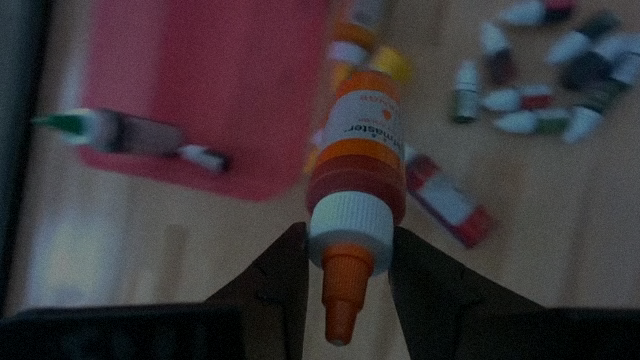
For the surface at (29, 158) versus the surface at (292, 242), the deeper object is the surface at (29, 158).
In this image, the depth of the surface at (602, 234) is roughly 10 inches.
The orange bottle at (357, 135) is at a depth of 4 inches.
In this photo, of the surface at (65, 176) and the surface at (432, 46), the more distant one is the surface at (65, 176).
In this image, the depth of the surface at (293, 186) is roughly 12 inches.
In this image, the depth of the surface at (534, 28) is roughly 10 inches.
